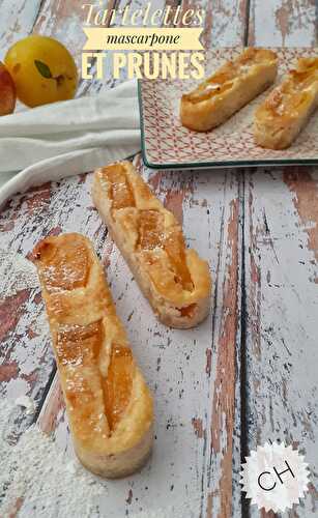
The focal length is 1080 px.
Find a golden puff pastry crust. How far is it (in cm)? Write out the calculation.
Location: (93, 360)
Edges: (60, 235), (124, 473)
Size in pixels = sqrt((124 - 60)**2 + (473 - 235)**2) = 246 px
Real size ~ 10.5 cm
Distance = focal length * real size / size in pixels = 1080 * 10.5 / 246 = 46.1 cm
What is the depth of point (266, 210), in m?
0.58
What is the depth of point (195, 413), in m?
0.47
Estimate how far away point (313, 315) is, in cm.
51.3
